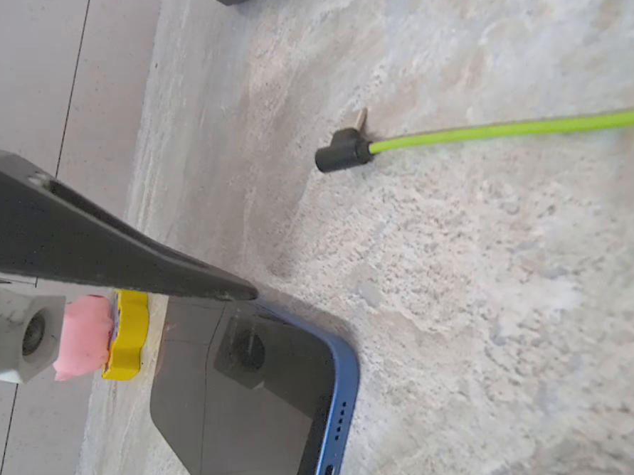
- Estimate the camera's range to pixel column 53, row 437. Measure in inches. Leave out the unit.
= 19.0
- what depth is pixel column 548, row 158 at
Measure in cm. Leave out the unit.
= 9.4
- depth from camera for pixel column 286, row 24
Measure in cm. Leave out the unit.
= 22.9
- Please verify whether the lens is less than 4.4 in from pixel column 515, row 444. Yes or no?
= yes
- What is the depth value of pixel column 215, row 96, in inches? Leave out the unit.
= 11.5
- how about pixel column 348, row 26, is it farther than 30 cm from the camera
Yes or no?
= no
